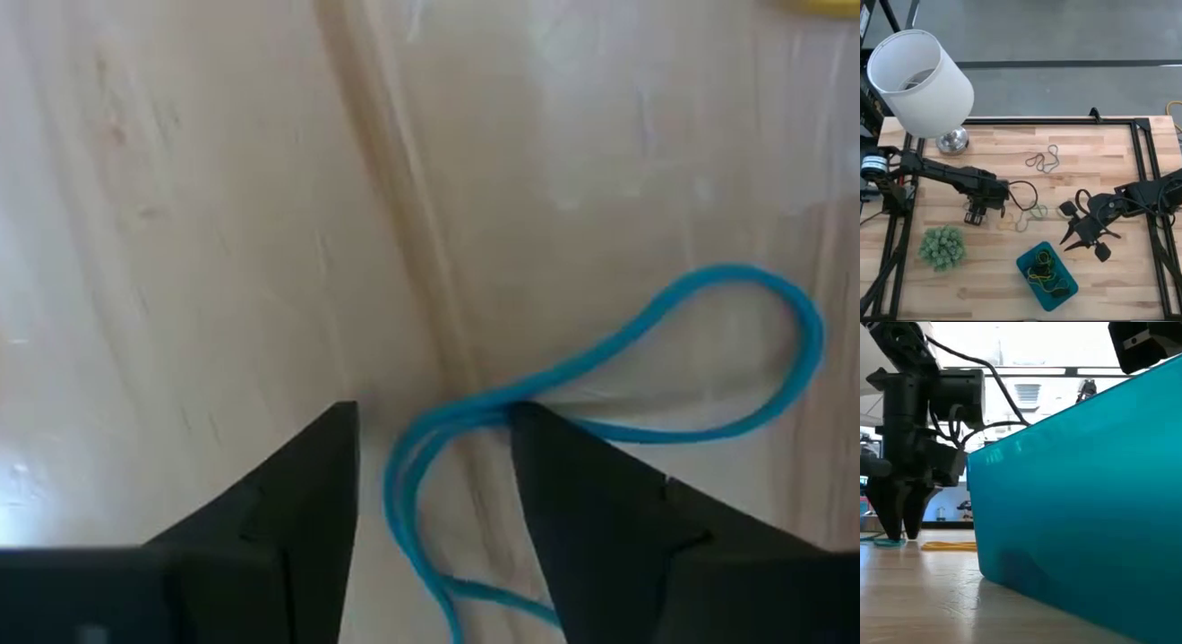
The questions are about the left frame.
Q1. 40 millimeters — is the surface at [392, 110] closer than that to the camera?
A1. no

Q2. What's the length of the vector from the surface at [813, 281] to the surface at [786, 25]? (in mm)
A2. ~38 millimeters

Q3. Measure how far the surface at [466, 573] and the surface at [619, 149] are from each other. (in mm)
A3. Roughly 82 millimeters.

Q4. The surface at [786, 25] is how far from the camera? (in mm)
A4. Its depth is about 81 millimeters.

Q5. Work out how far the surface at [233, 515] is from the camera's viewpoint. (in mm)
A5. Looks like 62 millimeters.

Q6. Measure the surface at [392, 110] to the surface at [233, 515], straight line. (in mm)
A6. Roughly 58 millimeters.

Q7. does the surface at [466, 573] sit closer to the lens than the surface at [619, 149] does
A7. no

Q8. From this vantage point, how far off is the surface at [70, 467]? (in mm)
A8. That's 104 millimeters.

